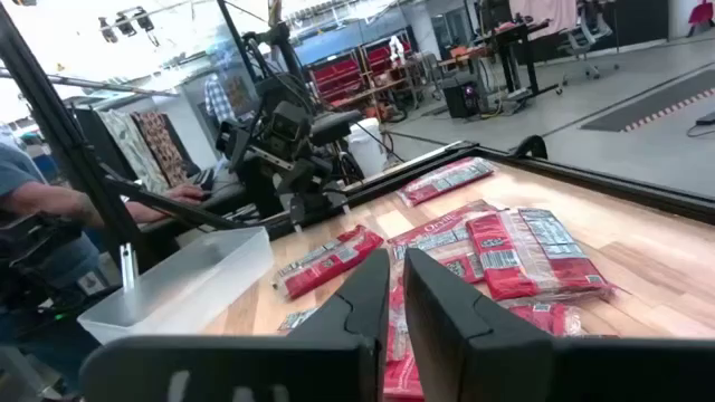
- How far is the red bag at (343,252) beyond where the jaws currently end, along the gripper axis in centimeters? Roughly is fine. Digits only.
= 37
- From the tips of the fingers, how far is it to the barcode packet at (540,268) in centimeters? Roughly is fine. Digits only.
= 28
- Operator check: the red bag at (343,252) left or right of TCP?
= left
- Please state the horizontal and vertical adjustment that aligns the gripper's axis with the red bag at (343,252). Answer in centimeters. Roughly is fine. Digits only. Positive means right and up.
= [-3, -20]
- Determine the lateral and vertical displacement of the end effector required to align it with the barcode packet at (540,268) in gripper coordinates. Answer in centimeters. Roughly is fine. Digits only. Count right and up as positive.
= [16, -12]
